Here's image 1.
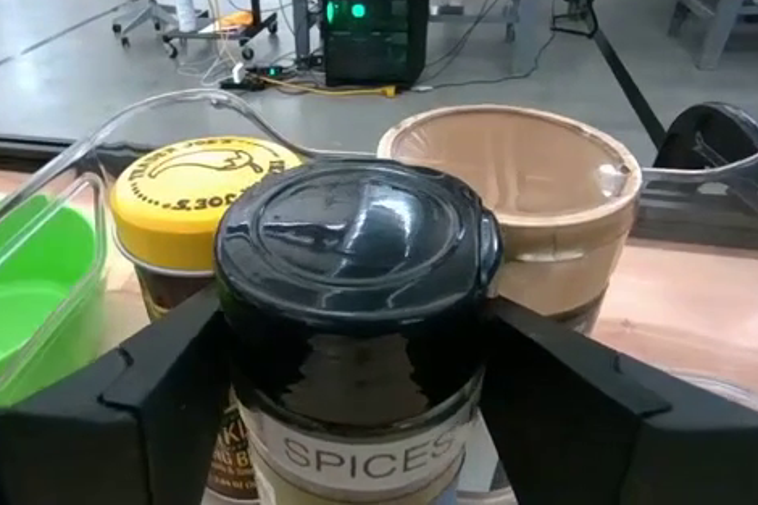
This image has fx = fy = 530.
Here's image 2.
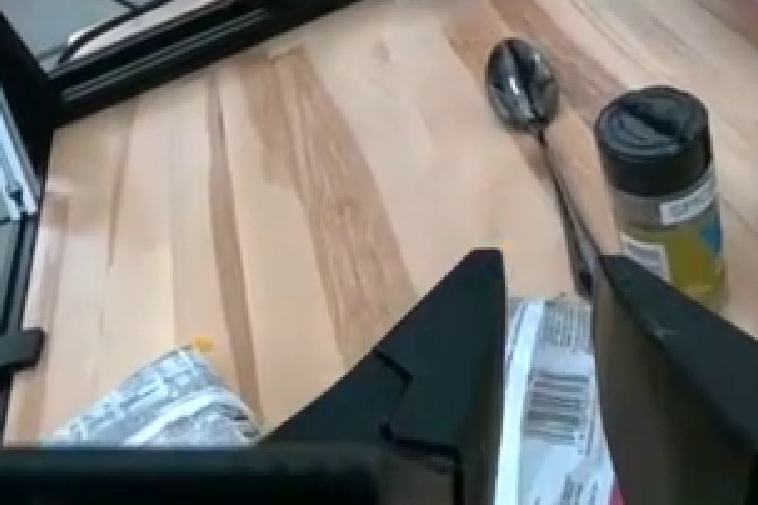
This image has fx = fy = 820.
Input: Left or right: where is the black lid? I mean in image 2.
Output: Right
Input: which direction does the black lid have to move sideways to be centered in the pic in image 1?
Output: Right
